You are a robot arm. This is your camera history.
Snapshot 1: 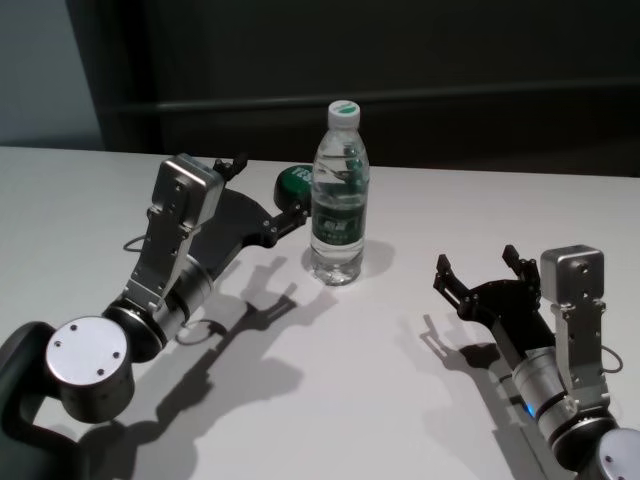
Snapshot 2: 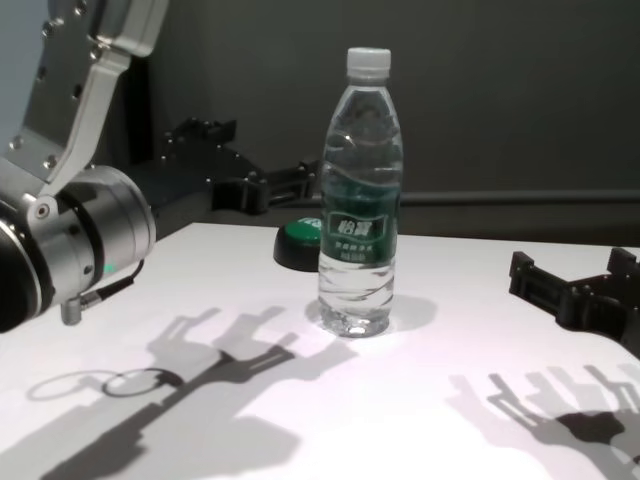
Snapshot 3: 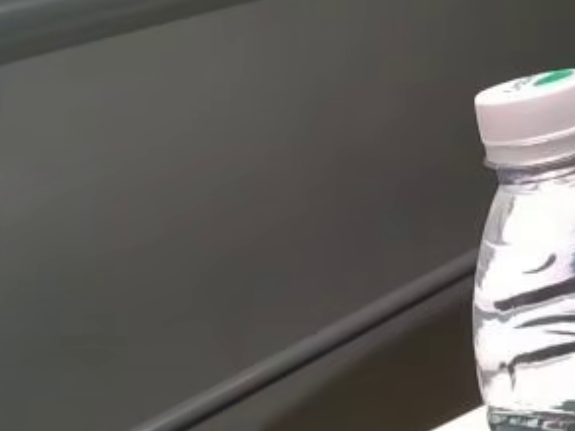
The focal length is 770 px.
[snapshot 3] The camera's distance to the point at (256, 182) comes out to 872 mm.
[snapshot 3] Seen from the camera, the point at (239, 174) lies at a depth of 862 mm.
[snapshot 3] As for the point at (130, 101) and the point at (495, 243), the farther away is the point at (130, 101).
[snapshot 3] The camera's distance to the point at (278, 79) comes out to 870 mm.
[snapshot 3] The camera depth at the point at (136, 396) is 840 mm.
